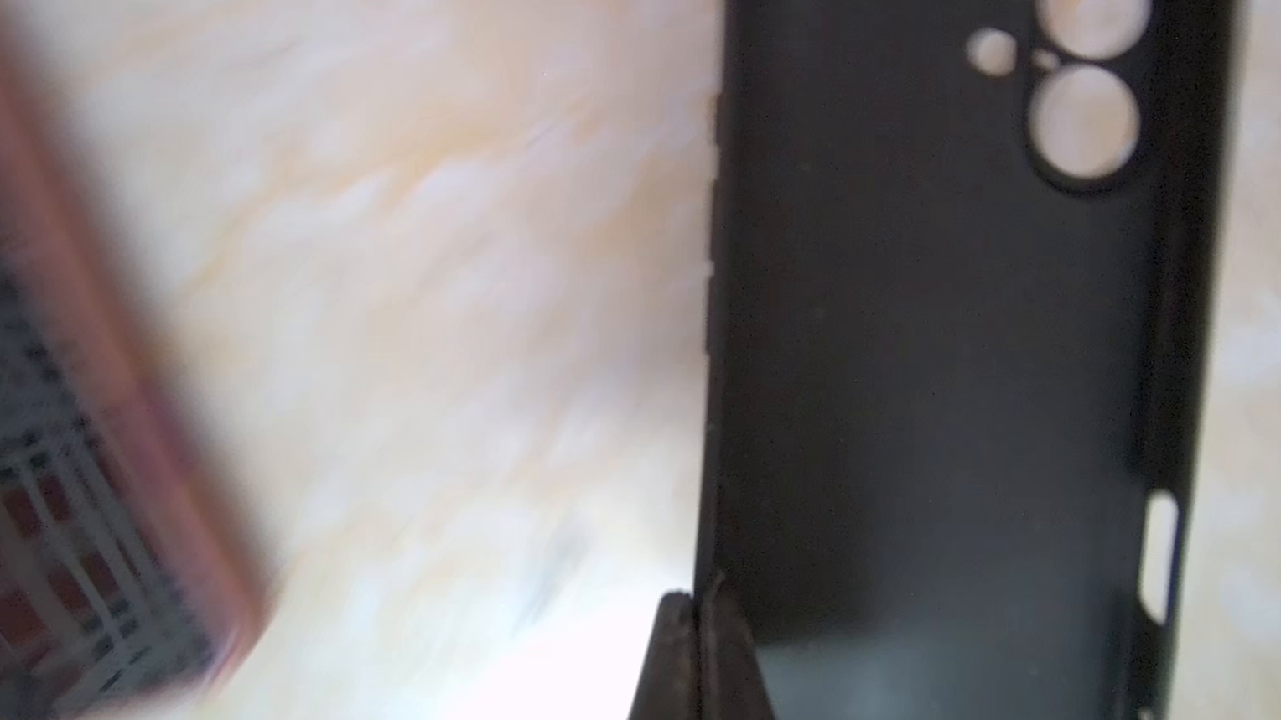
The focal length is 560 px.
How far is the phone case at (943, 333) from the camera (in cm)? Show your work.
True span: about 10.3 cm
Endpoints: (709, 317), (1204, 352)
Apparent span = sqrt((1204 - 709)^2 + (352 - 317)^2) = 496 px
Depth = focal length * true span / apparent span = 560 * 10.3 / 496 = 11.6 cm
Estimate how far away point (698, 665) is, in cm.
7.9
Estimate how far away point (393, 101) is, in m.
0.119
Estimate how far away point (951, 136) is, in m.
0.114
